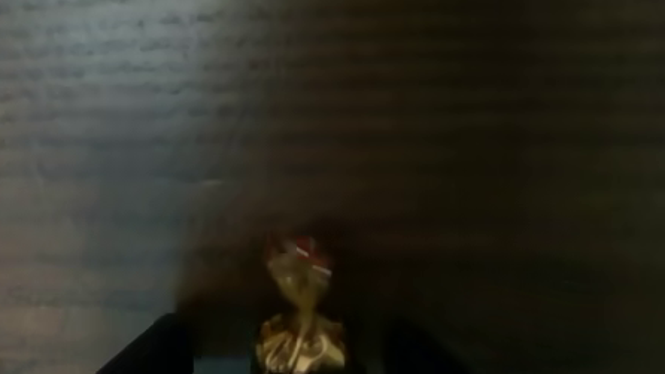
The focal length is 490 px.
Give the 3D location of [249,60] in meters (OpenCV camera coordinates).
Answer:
(-0.014, -0.021, 0.080)

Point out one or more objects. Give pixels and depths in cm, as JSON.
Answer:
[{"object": "gold candy", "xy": [304, 371], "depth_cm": 8.2}]

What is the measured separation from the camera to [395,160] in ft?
0.28

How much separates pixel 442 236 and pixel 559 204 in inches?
0.83

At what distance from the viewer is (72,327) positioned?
0.10 m

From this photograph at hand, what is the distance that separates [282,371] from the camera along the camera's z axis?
0.08m

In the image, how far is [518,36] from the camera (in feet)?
0.27

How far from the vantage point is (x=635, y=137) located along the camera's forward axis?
3.40 inches

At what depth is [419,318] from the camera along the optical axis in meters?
0.10

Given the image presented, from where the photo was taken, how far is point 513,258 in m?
0.09

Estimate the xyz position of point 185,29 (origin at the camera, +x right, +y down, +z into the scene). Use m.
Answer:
(-0.024, -0.026, 0.078)

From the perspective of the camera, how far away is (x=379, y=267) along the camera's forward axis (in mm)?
92

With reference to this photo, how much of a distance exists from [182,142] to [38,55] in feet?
0.09

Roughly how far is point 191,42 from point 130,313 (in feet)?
0.18
